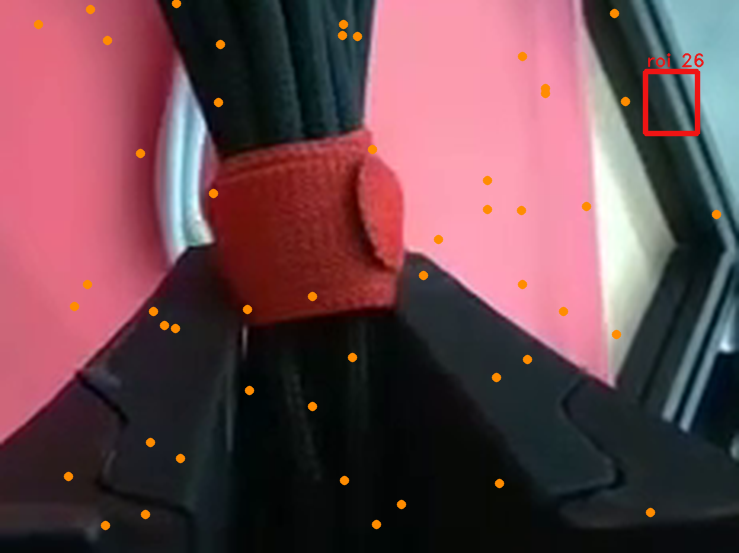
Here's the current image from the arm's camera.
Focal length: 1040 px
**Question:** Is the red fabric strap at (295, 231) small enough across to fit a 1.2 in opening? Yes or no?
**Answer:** yes

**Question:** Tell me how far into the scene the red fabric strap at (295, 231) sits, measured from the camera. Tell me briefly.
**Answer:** The distance from the camera to the red fabric strap at (295, 231) is 3.4 in.

